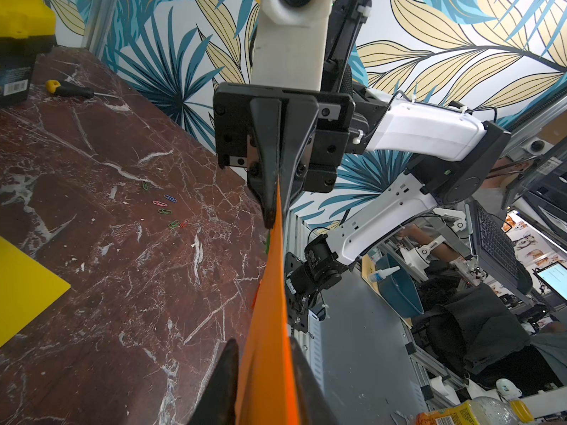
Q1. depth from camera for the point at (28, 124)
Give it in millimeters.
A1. Approx. 357 millimeters.

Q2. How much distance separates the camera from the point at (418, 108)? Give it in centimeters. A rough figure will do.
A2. Approx. 32 centimeters.

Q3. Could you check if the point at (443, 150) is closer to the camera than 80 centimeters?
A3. Yes.

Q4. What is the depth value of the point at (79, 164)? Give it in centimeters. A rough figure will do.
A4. Approx. 38 centimeters.

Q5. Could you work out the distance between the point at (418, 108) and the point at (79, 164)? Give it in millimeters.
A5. Approx. 528 millimeters.

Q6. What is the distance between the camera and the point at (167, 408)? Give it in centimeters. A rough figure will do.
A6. Approx. 27 centimeters.

